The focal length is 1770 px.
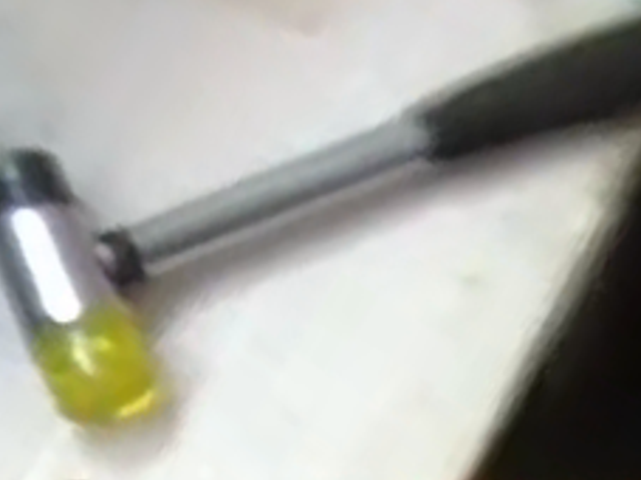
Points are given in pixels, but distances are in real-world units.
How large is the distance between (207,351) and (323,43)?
3.66 inches

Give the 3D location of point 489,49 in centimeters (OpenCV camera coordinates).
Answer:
(4.4, -4.9, 45.7)

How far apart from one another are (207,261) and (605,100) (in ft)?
0.35

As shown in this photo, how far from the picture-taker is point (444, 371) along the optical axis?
41.0 centimetres

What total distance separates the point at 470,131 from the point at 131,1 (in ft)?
0.31

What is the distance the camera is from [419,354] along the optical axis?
1.344ft

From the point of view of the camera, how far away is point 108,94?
1.448 feet

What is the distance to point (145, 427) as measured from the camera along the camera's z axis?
0.40 metres

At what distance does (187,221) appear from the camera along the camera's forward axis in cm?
40.5

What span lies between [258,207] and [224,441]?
54mm

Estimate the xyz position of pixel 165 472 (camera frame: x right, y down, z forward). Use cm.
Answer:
(-3.5, 5.2, 39.6)

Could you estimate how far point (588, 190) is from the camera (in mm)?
428

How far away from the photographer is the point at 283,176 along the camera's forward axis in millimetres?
413

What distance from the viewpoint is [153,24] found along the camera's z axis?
1.475 ft

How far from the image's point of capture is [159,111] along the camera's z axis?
0.44 metres

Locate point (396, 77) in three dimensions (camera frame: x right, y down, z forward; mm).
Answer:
(19, -42, 452)

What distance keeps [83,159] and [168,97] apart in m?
0.03
